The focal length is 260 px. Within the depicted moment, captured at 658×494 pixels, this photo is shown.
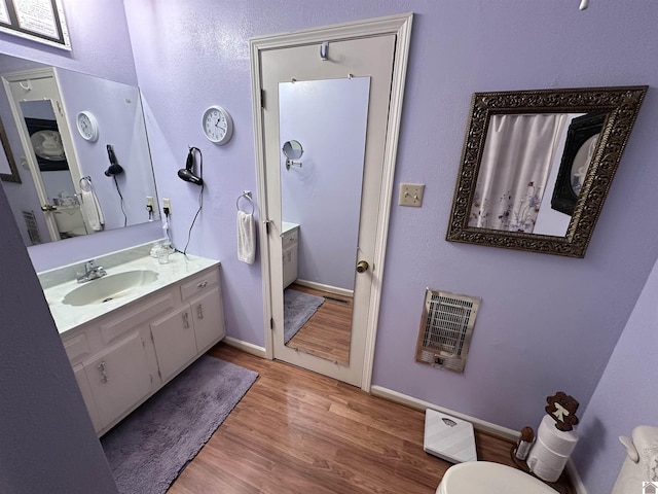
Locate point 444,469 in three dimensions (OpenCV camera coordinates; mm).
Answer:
(599, 1152, 1346)

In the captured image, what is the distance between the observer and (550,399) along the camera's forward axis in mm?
1271

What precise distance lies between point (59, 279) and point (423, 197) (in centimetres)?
210

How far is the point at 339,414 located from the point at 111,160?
218cm

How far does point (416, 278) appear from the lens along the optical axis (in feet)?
4.74

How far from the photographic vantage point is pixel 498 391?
4.75 feet

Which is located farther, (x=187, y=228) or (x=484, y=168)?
(x=187, y=228)

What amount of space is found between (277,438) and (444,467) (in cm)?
91

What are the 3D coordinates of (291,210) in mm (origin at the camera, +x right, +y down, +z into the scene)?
(-248, -242, 1721)

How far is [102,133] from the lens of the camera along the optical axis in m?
1.62

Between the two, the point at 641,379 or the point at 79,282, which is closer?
the point at 641,379

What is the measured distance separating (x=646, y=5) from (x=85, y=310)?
8.45ft

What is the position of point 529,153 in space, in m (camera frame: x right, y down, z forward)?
(0.86, -0.40, 1.11)

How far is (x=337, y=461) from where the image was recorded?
1.38 metres

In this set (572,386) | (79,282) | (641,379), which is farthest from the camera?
(79,282)

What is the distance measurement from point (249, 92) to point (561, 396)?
2.26 m

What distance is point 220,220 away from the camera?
1.84 metres

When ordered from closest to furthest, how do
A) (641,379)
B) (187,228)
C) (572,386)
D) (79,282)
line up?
(641,379) < (572,386) < (79,282) < (187,228)

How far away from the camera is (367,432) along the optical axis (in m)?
1.52

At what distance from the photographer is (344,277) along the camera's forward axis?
1.69 meters

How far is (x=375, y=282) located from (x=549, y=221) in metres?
0.86

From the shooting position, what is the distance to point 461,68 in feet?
3.66

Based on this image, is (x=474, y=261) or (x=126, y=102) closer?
(x=474, y=261)
